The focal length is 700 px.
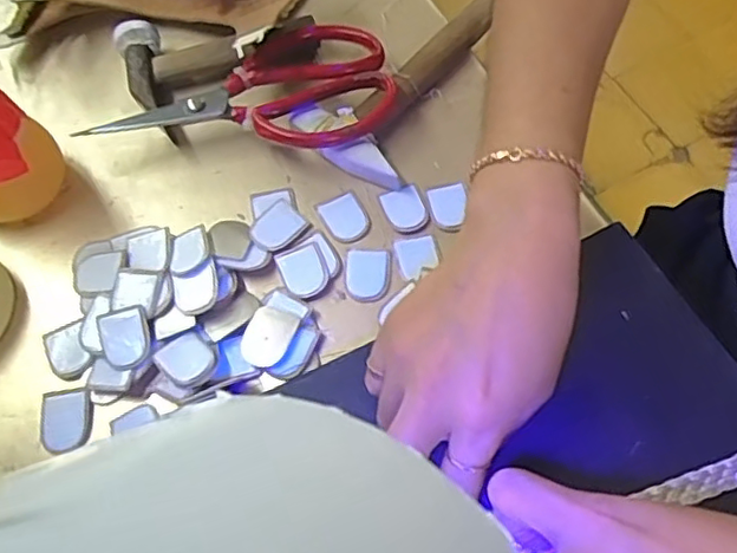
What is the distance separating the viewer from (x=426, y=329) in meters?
0.31

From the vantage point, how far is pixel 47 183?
430 millimetres

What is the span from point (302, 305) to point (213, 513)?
4.55 inches

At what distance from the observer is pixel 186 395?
37.8cm

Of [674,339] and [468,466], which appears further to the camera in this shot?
[674,339]

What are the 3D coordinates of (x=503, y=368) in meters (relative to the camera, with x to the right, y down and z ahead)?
(0.056, 0.037, 0.290)

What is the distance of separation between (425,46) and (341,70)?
0.06m

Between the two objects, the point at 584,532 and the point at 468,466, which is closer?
the point at 584,532

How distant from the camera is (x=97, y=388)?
391 millimetres

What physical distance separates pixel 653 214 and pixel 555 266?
9.91 inches

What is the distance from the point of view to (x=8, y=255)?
0.44 metres

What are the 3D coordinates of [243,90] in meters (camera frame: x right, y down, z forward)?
(-0.080, -0.121, 0.450)

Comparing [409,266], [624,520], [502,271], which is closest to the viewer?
[624,520]

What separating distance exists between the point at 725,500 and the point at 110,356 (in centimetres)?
31.8

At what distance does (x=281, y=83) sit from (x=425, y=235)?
0.460 feet

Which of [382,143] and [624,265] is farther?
[382,143]

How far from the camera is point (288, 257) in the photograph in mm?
420

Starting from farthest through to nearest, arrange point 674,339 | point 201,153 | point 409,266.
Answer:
point 201,153
point 409,266
point 674,339

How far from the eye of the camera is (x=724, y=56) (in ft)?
4.07

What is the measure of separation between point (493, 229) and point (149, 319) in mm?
203

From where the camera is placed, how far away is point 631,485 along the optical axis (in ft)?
1.09

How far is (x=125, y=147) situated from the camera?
463 mm

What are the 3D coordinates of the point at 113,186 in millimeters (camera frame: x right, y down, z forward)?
(-162, -59, 455)
